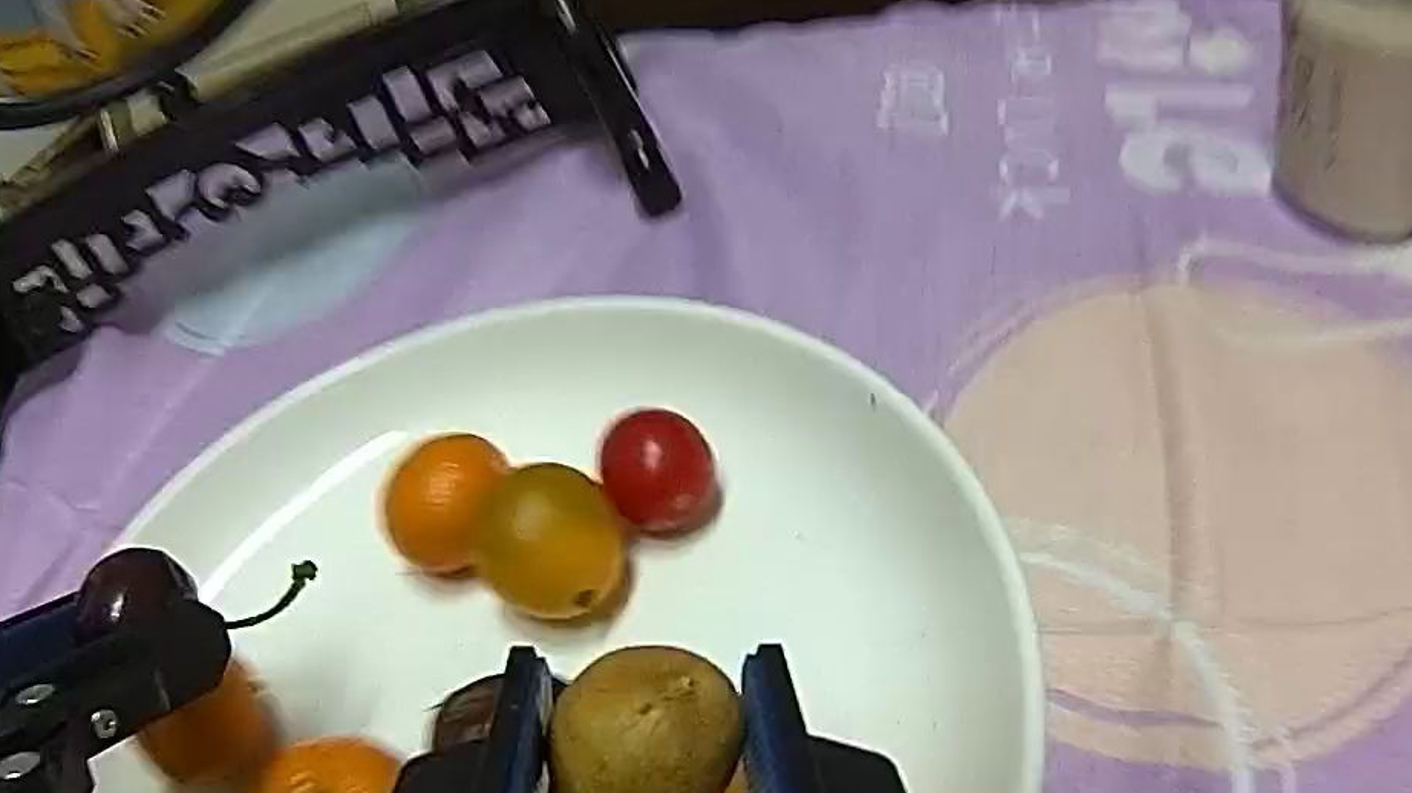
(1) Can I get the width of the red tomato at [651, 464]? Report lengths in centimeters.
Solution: 2.7
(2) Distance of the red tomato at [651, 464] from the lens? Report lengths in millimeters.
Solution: 227
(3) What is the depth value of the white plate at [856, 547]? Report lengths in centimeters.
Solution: 21.4
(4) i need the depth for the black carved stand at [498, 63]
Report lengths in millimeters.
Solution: 394
